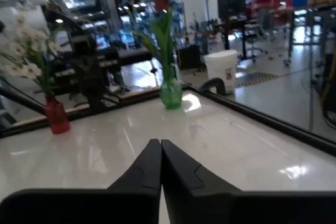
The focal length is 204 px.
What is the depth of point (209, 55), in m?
2.969
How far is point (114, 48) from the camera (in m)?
0.570
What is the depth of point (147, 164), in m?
0.075
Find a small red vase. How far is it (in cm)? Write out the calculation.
Pixel: (57, 118)
Edge pixels: (49, 95), (62, 132)
Apparent size = √((62 − 49)² + (132 − 95)²) = 39 px
Actual size ≈ 12.4 cm
Distance = focal length × actual size ÷ apparent size = 204 × 12.4 ÷ 39 = 64.9 cm
